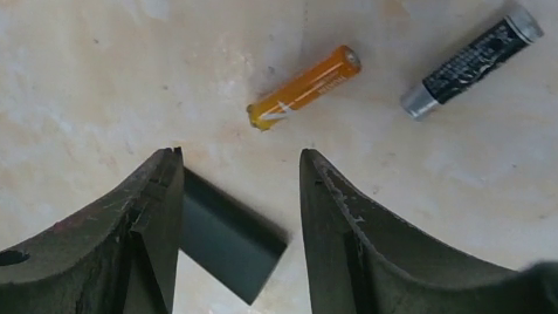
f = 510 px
Q1. The gripper needs to line up with the orange battery at pixel column 339, row 67; what side-to-side move does that take? Use cm.
A1. right 3.1 cm

Q2. How far is the dark battery at pixel column 480, row 57 in front of your fingers, counting only the direction they point? Use cm.
A2. 1.4 cm

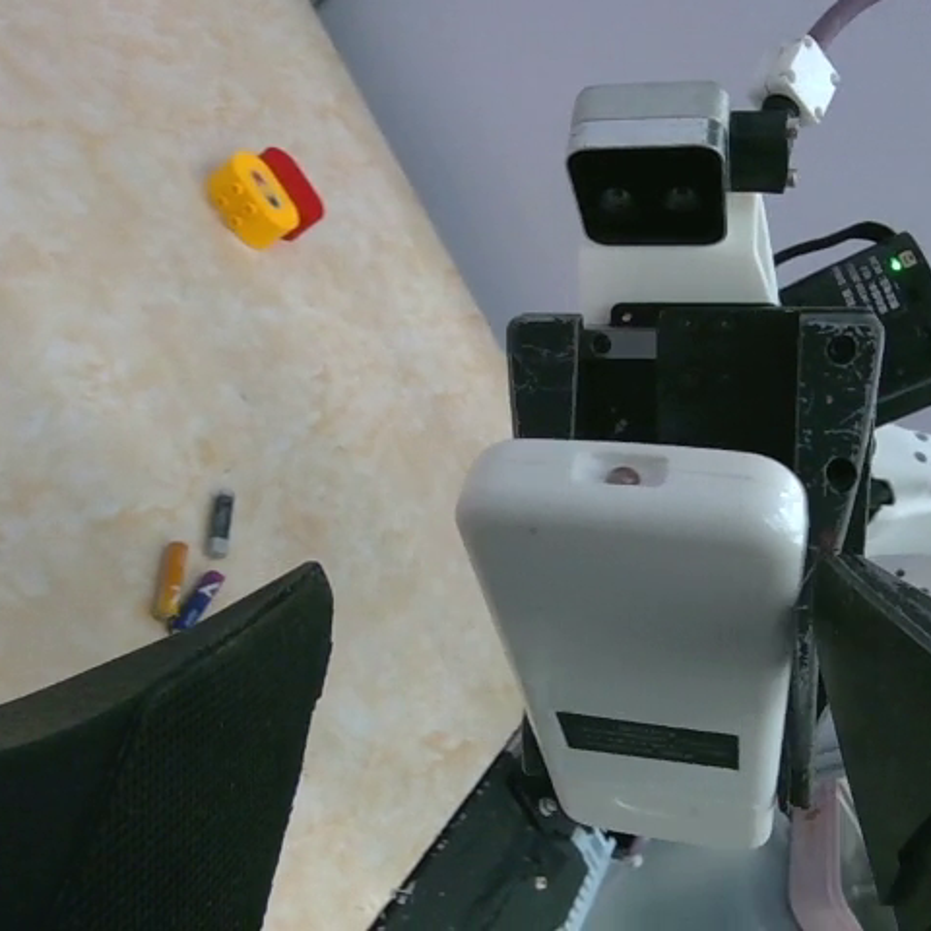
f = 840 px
Q3. The gripper needs to line up with the orange battery at pixel column 171, row 577; what side-to-side move does that take? Use cm.
A3. left 21.5 cm

Q4. How far is the orange battery at pixel column 171, row 577 in front of your fingers, counting only the direction they point? Use cm.
A4. 15.5 cm

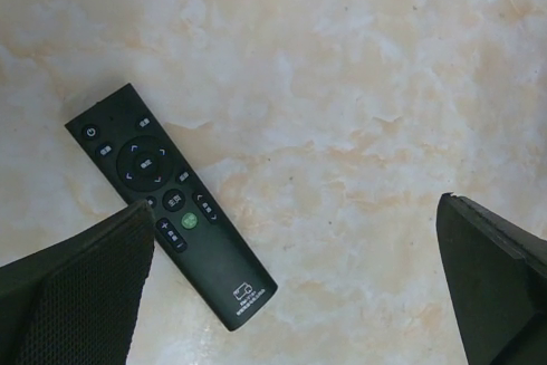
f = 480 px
Q5. The gripper needs to line up with the black remote at pixel column 118, row 132; what side-to-side move does that take? Use cm.
A5. left 9.6 cm

Q6. How far is the black remote at pixel column 118, row 132 in front of your fingers, counting only the direction they point? Use cm.
A6. 8.5 cm

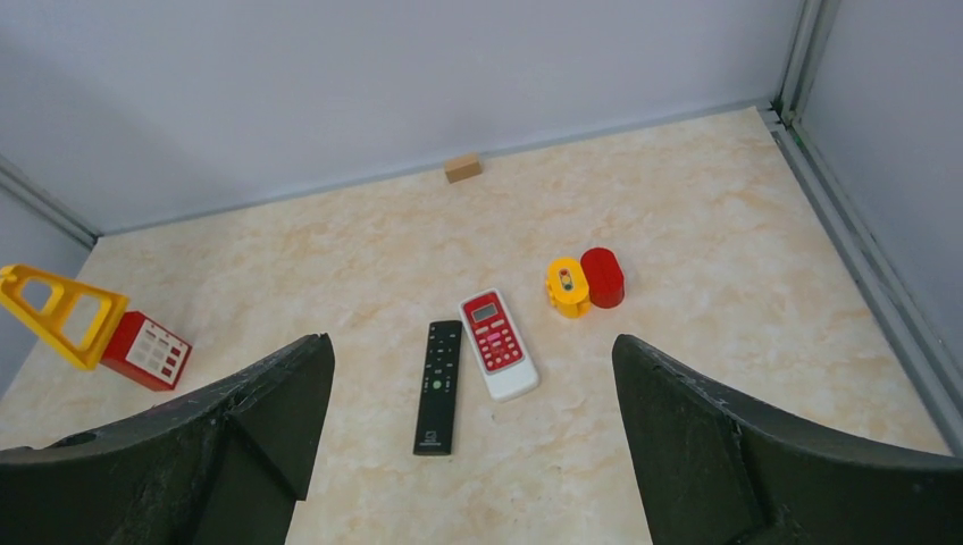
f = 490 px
Q7. The gripper needs to line up with the red-and-white remote at pixel column 503, row 357; what side-to-side move does that take? Use cm.
A7. right 2.8 cm

Q8. How far is the red-and-white remote at pixel column 503, row 357 in front of your fingers, counting only the direction they point? Use cm.
A8. 19.1 cm

